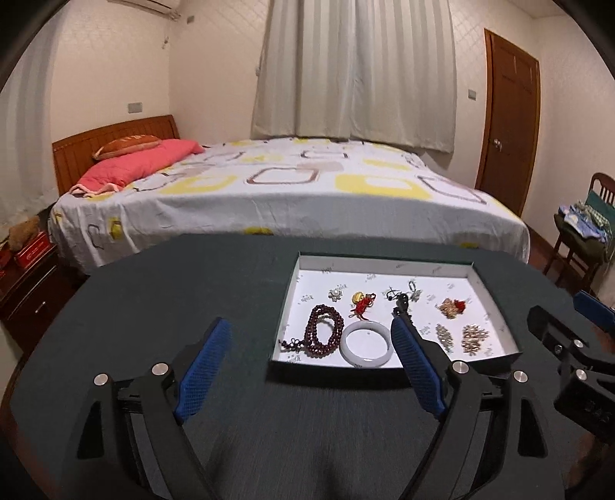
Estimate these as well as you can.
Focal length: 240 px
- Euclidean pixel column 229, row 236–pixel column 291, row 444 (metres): 0.477
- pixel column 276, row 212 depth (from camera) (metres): 0.571
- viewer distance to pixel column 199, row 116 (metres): 1.677
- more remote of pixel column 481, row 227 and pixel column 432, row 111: pixel column 432, row 111
